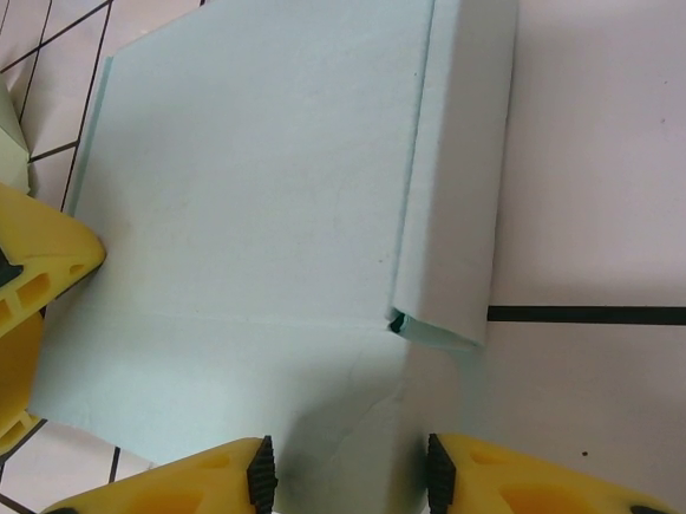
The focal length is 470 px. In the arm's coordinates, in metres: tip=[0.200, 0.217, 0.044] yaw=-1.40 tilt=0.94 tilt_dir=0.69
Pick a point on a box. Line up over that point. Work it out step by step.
Box: pixel (257, 201)
Spot straight below the gripper: (350, 460)
Error right in the picture ~ -0.023 m
Error up in the picture ~ 0.063 m
Picture right, in the arm's axes = (cos(yaw), sin(yaw)) = (cos(-1.40), sin(-1.40)) = (0.170, -0.985)
Picture up, in the arm's axes = (-sin(yaw), cos(yaw)) = (0.985, 0.170)
Move = error right * picture right + error up * picture up = -0.023 * (0.170, -0.985) + 0.063 * (0.985, 0.170) = (0.058, 0.033) m
New position = tip + move = (0.200, 0.217) + (0.058, 0.033) = (0.258, 0.250) m
Distance to move = sqrt(0.058**2 + 0.033**2) = 0.067 m
Lined up already (within 0.02 m)? 0.067 >= 0.02, so no
